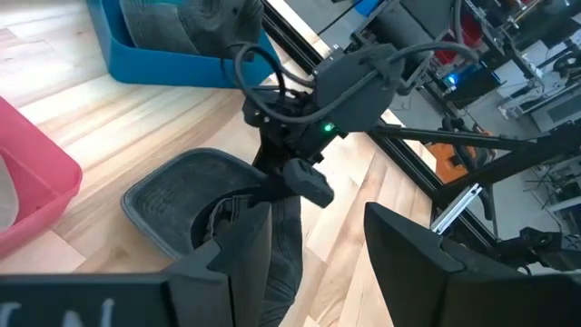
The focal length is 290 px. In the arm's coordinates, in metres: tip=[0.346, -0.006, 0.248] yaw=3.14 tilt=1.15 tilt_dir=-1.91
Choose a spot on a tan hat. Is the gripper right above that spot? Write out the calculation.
Tan hat: at (9, 198)
Where the gripper would land: below the image
Offset right in the image ≈ -0.128 m
Offset up in the image ≈ 0.065 m
Image right, in the arm's axes = (cos(yaw), sin(yaw)) = (cos(3.14), sin(3.14)) = (-1.000, 0.002)
Image up, in the arm's axes = (-sin(yaw), cos(yaw)) = (-0.002, -1.000)
Move = offset right × image right + offset up × image up = -0.128 × (-1.000, 0.002) + 0.065 × (-0.002, -1.000) = (0.128, -0.065) m
Goal = tip + move = (0.346, -0.006) + (0.128, -0.065) = (0.474, -0.071) m
Length of the move = √(0.128² + (-0.065)²) = 0.144 m
Lined up (within 0.02 m)? 0.144 ≥ 0.02, so no
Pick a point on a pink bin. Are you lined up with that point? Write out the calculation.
Pink bin: at (45, 172)
Where the gripper would land: below the image
Offset right in the image ≈ -0.127 m
Offset up in the image ≈ 0.115 m
Image right, in the arm's axes = (cos(yaw), sin(yaw)) = (cos(3.14), sin(3.14)) = (-1.000, 0.002)
Image up, in the arm's axes = (-sin(yaw), cos(yaw)) = (-0.002, -1.000)
Move = offset right × image right + offset up × image up = -0.127 × (-1.000, 0.002) + 0.115 × (-0.002, -1.000) = (0.127, -0.115) m
Goal = tip + move = (0.346, -0.006) + (0.127, -0.115) = (0.473, -0.121) m
Length of the move = √(0.127² + (-0.115)²) = 0.171 m
Lined up (within 0.02 m)? 0.171 ≥ 0.02, so no
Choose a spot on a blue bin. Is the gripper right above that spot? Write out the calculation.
Blue bin: at (138, 66)
Where the gripper would land: below the image
Offset right in the image ≈ -0.102 m
Offset up in the image ≈ 0.279 m
Image right, in the arm's axes = (cos(yaw), sin(yaw)) = (cos(3.14), sin(3.14)) = (-1.000, 0.002)
Image up, in the arm's axes = (-sin(yaw), cos(yaw)) = (-0.002, -1.000)
Move = offset right × image right + offset up × image up = -0.102 × (-1.000, 0.002) + 0.279 × (-0.002, -1.000) = (0.101, -0.279) m
Goal = tip + move = (0.346, -0.006) + (0.101, -0.279) = (0.447, -0.285) m
Length of the move = √(0.101² + (-0.279)²) = 0.297 m
Lined up (within 0.02 m)? 0.297 ≥ 0.02, so no
